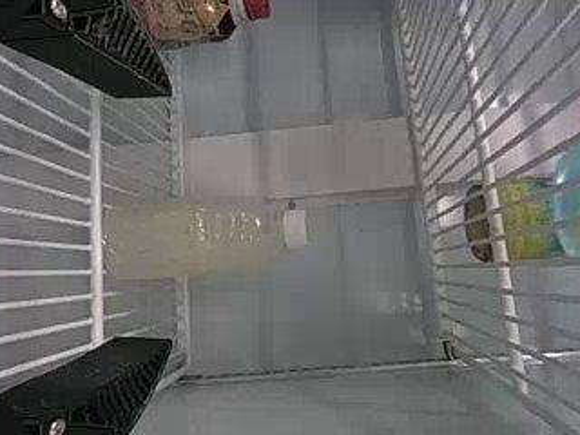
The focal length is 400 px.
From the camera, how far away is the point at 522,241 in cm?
25.8

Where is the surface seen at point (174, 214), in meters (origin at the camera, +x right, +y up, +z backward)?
(-0.086, 0.002, -0.301)

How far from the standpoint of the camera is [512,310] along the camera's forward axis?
0.245 meters

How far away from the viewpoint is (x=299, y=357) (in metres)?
0.442

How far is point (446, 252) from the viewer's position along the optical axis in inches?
16.66

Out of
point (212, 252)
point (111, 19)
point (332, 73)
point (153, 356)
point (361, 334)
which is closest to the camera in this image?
point (111, 19)

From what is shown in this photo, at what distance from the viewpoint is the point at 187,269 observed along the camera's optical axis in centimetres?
30.8

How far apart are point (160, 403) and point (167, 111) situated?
327 millimetres

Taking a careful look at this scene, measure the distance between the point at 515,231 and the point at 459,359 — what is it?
22.0 centimetres

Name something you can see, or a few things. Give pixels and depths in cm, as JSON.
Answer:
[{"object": "bottle", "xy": [200, 240], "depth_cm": 29.8}]

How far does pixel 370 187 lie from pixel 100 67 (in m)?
0.338

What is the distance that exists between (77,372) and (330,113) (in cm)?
40.8

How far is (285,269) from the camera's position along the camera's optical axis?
1.521ft

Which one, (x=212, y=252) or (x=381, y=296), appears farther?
(x=381, y=296)

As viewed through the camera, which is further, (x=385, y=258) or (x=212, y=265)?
(x=385, y=258)

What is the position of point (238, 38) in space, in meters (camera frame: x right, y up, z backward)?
(-0.066, 0.230, -0.509)

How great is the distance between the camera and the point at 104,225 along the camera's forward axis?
30.4 centimetres

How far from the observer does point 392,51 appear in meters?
0.480
